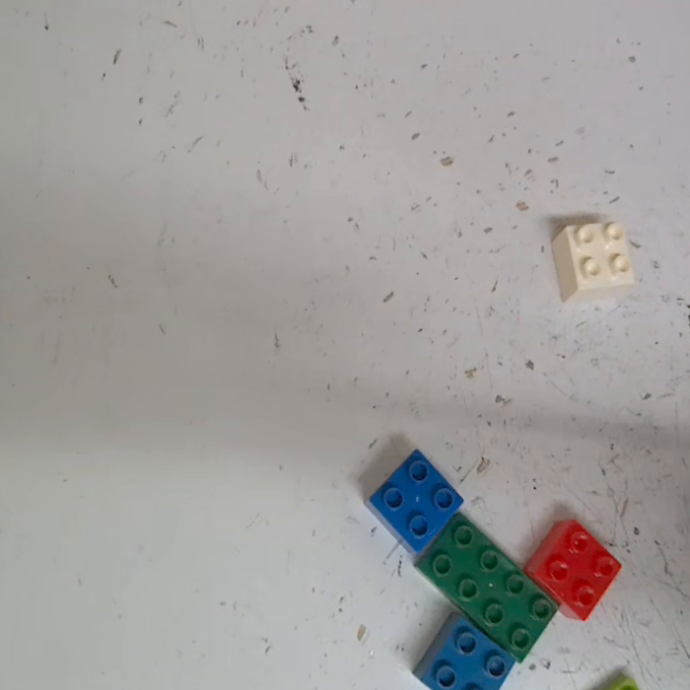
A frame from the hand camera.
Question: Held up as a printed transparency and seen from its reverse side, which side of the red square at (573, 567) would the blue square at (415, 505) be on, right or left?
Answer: right

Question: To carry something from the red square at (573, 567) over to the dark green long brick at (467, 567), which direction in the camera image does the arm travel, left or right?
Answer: left

